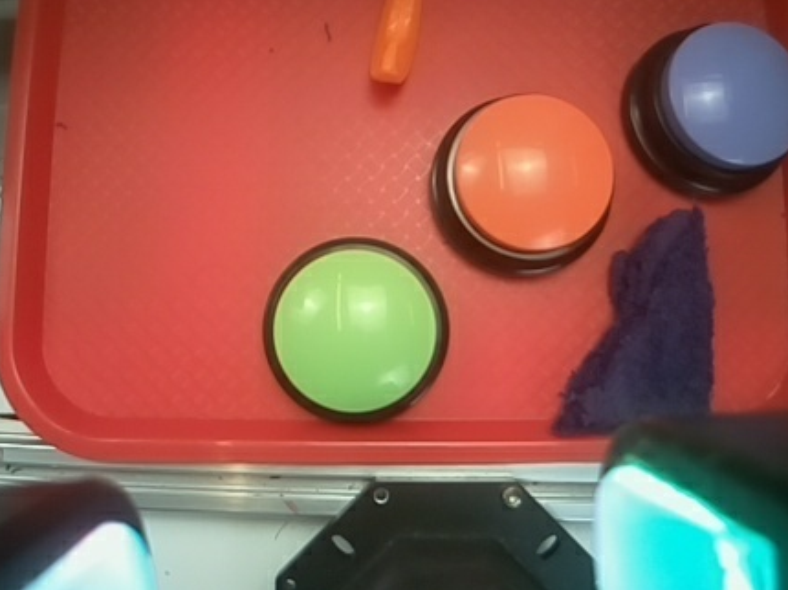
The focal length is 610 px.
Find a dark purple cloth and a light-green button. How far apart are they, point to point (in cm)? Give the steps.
Dark purple cloth: pixel (647, 325), depth ≈ 27.4 cm
Light-green button: pixel (354, 328), depth ≈ 25.7 cm
Difference in the image plane ≈ 13.3 cm
Depth difference = 27.4 - 25.7 = 1.7 cm
Straight-line distance = √(difference in the image plane² + depth difference²) = √(13.3² + 1.7²) = 13.4 cm
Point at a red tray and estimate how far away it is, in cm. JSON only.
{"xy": [156, 218], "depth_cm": 29.4}
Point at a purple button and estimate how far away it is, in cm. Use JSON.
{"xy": [724, 101], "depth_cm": 27.0}
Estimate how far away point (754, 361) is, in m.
0.296
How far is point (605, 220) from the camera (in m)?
0.270
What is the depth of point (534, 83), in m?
0.303
